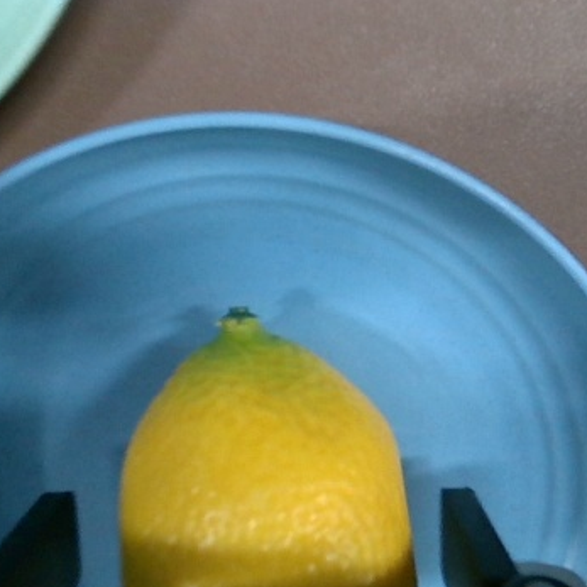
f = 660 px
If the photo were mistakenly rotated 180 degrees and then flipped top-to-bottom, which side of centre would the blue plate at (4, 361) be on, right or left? Right
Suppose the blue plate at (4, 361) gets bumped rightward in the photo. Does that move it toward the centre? Yes
